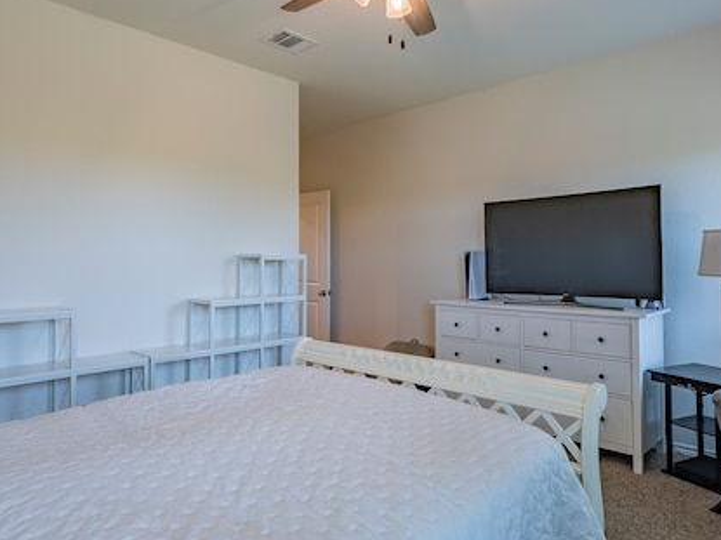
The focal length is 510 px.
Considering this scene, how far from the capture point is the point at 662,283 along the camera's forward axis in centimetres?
311

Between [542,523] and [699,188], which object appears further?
[699,188]

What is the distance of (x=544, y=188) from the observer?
3818 millimetres

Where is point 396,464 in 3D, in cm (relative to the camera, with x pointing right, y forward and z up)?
(9, 130, -49)

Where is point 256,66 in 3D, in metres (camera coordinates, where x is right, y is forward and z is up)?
(-0.76, 3.75, 1.50)

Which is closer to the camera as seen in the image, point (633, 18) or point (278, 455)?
point (278, 455)

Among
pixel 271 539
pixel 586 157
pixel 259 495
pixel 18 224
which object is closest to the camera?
pixel 271 539

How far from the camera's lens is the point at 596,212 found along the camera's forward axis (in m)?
3.30

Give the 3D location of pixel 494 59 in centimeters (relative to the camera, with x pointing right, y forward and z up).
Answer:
(95, 350, 149)

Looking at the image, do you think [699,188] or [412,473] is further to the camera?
[699,188]

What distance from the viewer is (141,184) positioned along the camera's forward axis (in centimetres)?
330

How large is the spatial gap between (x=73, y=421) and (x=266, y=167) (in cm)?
256

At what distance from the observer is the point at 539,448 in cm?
142

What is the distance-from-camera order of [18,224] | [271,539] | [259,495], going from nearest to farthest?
[271,539], [259,495], [18,224]

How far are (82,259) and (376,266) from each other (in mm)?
2705

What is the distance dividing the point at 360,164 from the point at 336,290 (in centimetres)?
137

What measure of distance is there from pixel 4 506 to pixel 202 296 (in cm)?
252

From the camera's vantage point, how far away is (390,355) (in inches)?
88.7

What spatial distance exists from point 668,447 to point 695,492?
277mm

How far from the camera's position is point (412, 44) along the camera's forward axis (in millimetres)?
3251

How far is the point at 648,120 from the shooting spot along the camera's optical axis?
129 inches

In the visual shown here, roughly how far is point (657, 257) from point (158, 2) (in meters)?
3.25

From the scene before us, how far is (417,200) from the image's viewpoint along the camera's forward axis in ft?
15.5
